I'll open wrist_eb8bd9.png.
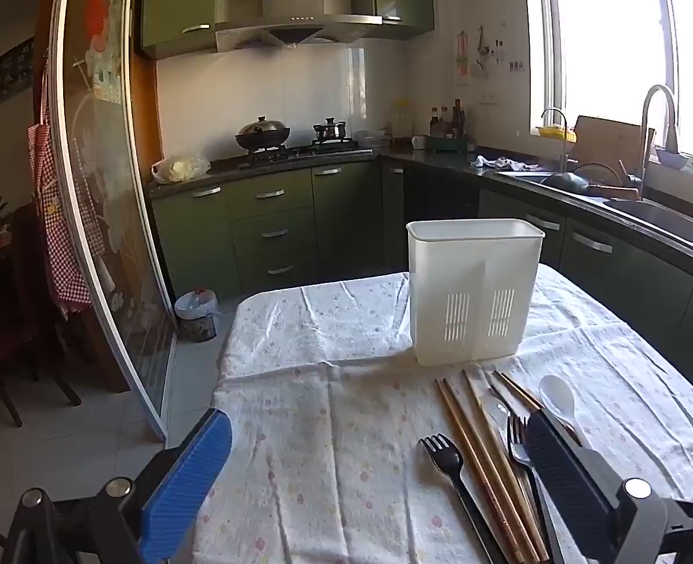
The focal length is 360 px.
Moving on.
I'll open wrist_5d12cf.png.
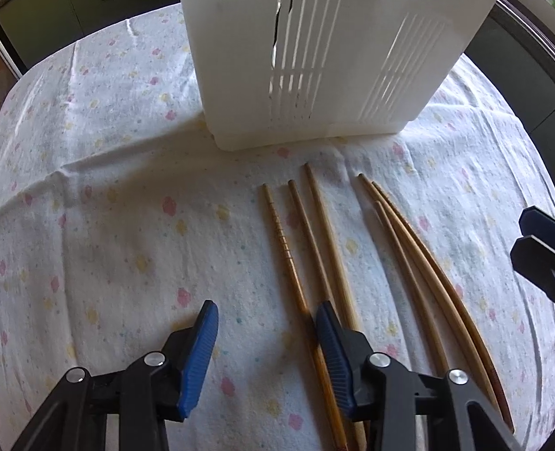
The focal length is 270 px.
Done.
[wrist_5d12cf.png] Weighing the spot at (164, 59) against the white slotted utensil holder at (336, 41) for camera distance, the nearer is the white slotted utensil holder at (336, 41).
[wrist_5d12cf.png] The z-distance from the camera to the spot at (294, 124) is 6 inches.
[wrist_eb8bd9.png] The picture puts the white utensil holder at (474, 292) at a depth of 14 inches.
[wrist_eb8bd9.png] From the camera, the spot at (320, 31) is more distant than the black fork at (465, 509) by 60 inches.
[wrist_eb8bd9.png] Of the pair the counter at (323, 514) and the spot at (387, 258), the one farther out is the spot at (387, 258).
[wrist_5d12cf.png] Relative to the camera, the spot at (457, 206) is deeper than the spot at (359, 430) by 2 inches.
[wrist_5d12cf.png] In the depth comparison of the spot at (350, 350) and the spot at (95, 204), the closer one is the spot at (350, 350).
